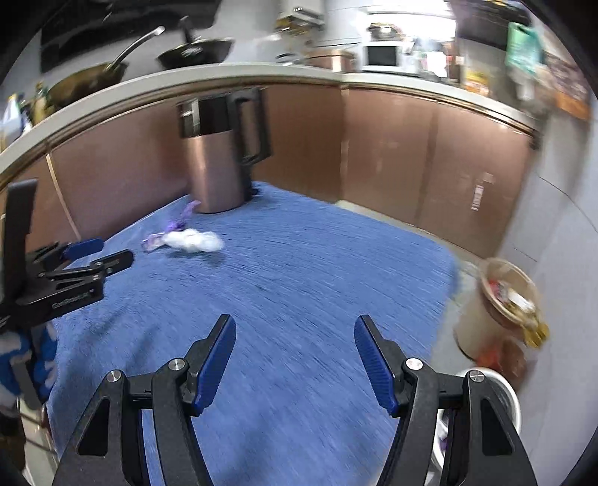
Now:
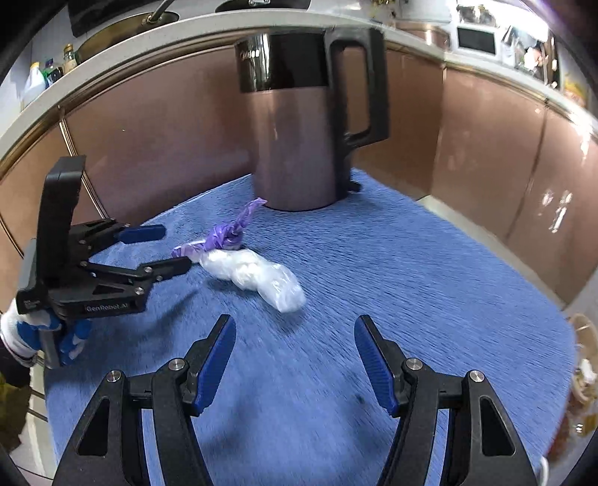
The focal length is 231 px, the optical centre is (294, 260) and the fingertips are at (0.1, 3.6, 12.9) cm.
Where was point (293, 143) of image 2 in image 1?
[214, 169]
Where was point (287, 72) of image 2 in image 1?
[209, 123]
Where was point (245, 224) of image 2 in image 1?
[189, 217]
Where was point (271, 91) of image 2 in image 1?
[199, 137]
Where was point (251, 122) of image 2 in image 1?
[187, 157]
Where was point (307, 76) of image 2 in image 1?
[220, 124]
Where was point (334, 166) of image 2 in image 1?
[241, 180]
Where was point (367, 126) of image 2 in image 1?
[258, 151]
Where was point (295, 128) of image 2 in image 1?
[214, 159]
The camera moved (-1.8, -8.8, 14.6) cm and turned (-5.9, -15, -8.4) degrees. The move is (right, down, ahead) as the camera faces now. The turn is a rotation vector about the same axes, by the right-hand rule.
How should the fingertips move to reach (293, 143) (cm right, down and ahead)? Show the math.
Match in image 1: (214, 169)
Lens distortion: too large to triangulate
Depth by eye: about 24.9 cm
Right of the camera: about -0.1 cm
Down from the camera: about -13.9 cm
From the fingertips = (right, down, depth) - fingertips = (-0.1, -13.9, 24.9) - (0.1, 3.6, 12.9) = (-0.2, -17.5, 12.0) cm
Between the fingers? no
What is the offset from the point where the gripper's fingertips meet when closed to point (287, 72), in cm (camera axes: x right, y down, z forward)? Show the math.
Match in image 1: (209, 123)
Lens distortion: too large to triangulate
Depth by eye: about 18.9 cm
Right of the camera: about -0.7 cm
Down from the camera: about -20.4 cm
From the fingertips = (right, down, depth) - fingertips = (-0.7, -20.4, 18.9) - (0.1, 3.6, 12.9) = (-0.8, -24.0, 6.0) cm
Between the fingers? no
